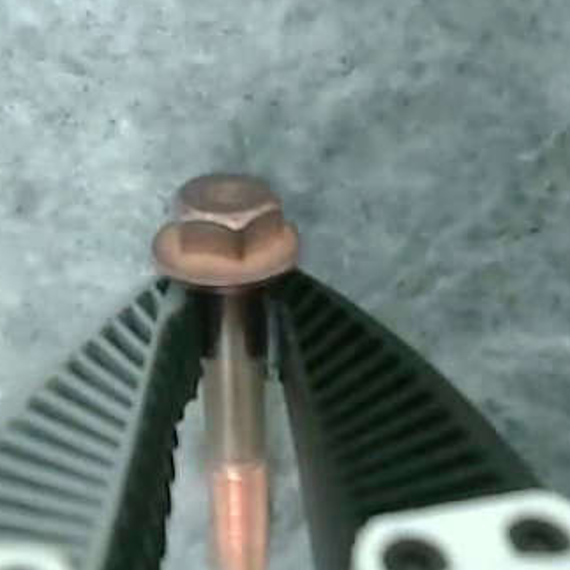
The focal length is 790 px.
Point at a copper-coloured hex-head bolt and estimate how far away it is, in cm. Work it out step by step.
Pixel: (230, 235)
Opposite edges: (161, 230), (293, 230)
Apparent size = 293 - 161 = 132 px
Physical size ≈ 1.9 cm
Depth = focal length · physical size / apparent size = 790 · 1.9 / 132 = 11.4 cm
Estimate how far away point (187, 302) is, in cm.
11.5
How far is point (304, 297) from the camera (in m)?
0.12
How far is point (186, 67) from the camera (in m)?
0.14
